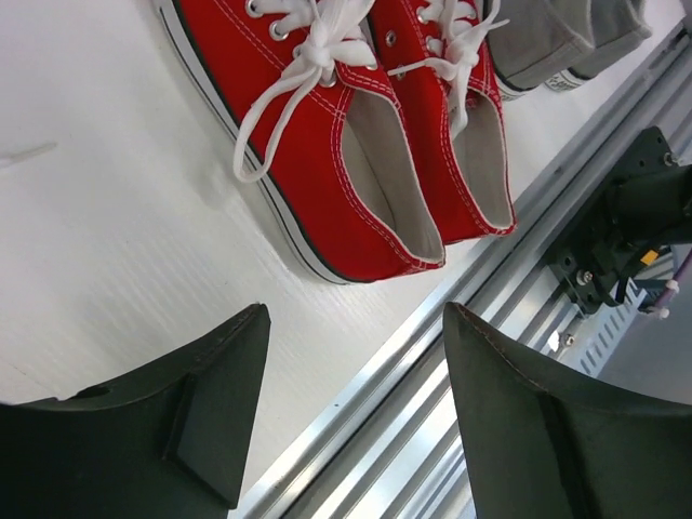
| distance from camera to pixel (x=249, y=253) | 238 mm. |
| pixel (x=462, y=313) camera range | 131 mm. |
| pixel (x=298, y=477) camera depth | 250 mm. |
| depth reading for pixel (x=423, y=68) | 225 mm. |
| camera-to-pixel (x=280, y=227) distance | 242 mm. |
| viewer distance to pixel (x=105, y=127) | 208 mm. |
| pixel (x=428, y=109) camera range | 228 mm. |
